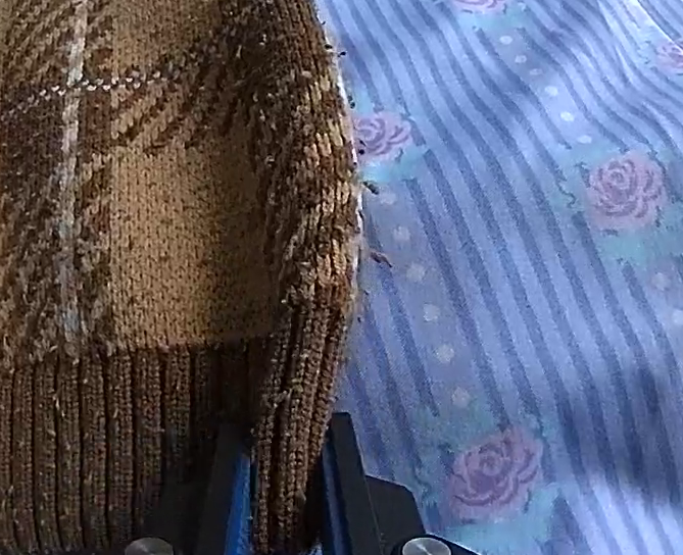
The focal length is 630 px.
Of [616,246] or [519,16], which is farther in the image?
[519,16]

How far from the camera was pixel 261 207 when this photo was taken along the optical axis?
13.5cm

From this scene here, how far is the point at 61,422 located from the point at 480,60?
0.469 feet

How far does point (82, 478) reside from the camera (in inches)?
4.83

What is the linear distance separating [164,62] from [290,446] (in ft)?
0.388

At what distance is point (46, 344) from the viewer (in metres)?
0.135

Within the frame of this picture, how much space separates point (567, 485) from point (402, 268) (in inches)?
2.30

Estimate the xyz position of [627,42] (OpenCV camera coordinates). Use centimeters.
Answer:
(8.7, -6.9, 16.7)

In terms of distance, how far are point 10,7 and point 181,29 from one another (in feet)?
0.261

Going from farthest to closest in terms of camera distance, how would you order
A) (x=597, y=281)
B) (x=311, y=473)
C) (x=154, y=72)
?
(x=154, y=72) → (x=597, y=281) → (x=311, y=473)

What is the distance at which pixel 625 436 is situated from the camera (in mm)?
120

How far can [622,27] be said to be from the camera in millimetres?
170

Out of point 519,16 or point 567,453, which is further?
point 519,16

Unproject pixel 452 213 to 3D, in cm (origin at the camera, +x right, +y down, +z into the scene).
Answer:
(2.6, -1.4, 14.3)

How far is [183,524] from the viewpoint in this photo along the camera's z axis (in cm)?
8.7

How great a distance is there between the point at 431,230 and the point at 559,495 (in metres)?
0.064

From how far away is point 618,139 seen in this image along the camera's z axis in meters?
0.147

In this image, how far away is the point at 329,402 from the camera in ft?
0.371

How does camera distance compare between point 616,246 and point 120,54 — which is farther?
point 120,54

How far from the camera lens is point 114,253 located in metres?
0.139

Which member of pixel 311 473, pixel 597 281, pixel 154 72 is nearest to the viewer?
pixel 311 473

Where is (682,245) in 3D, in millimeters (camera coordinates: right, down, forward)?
(80, -7, 133)

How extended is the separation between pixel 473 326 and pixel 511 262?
1.7 centimetres
